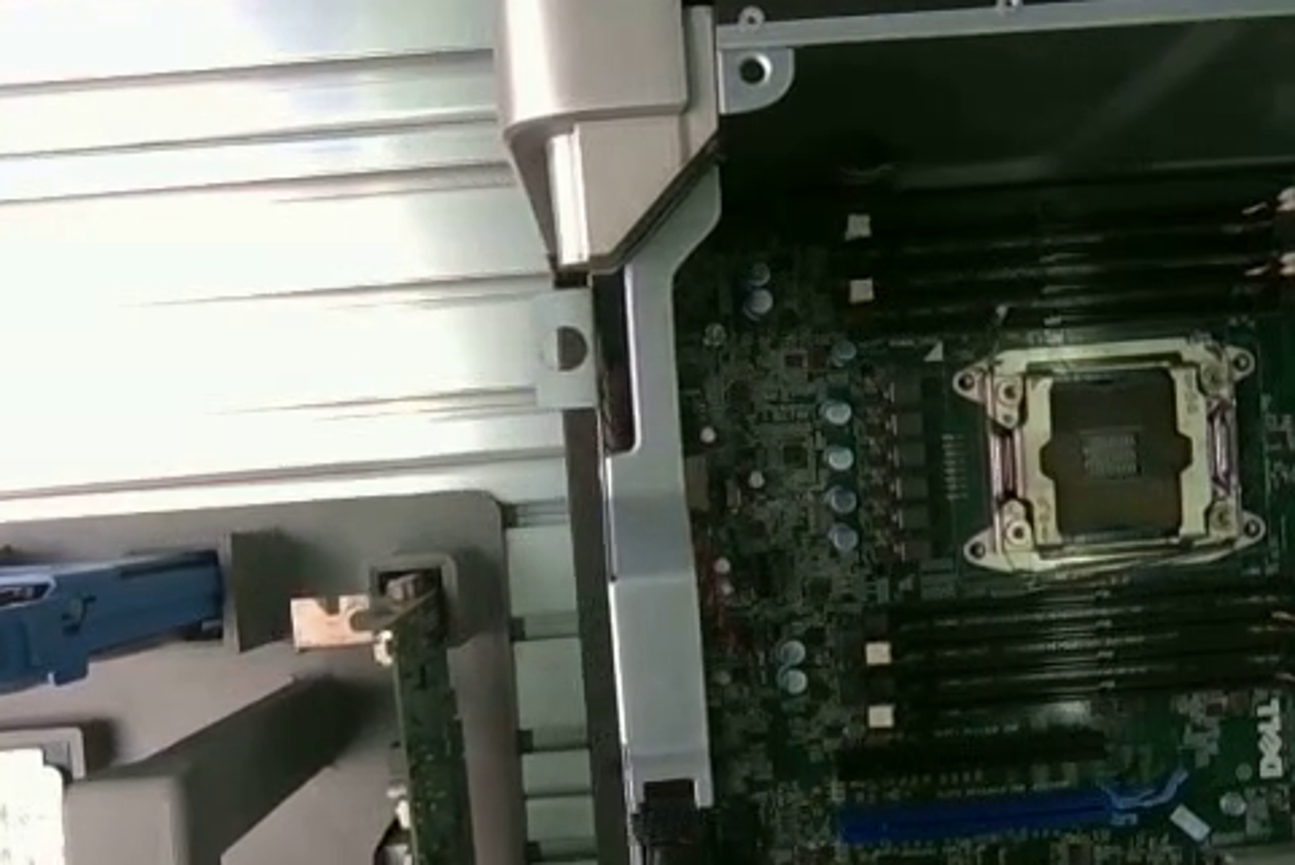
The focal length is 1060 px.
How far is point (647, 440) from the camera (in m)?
0.22
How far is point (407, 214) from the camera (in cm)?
37.0
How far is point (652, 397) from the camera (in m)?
0.22
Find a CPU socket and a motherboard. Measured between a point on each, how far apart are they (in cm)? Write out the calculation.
CPU socket: at (1107, 435), depth ≈ 35.2 cm
Motherboard: at (1102, 499), depth ≈ 35.2 cm
Gap in the image plane ≈ 2.2 cm
Depth gap = 35.2 − 35.2 = 0.0 cm
Distance = √(gap in the image plane² + depth gap²) = √(2.2² + 0.0²) = 2.2 cm
